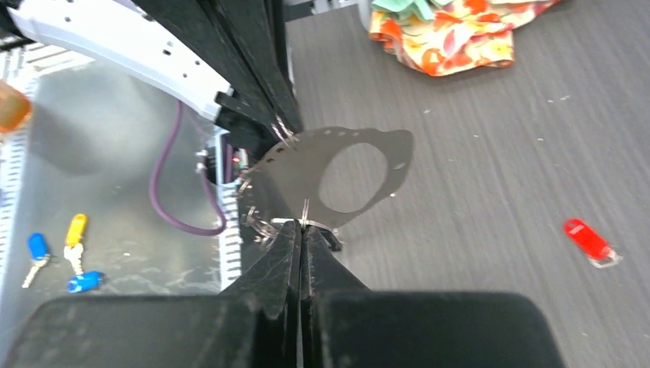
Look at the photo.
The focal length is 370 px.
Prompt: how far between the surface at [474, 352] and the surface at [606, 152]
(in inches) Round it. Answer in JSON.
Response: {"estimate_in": 20}

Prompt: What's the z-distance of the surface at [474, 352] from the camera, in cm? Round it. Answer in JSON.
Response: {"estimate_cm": 3}

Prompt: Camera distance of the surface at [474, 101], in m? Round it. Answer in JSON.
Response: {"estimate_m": 0.49}

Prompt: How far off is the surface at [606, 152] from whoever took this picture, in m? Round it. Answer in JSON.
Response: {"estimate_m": 0.44}

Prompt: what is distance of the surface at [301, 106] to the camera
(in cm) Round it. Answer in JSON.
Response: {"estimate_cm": 53}

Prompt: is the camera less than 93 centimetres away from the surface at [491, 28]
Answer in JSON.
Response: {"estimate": true}

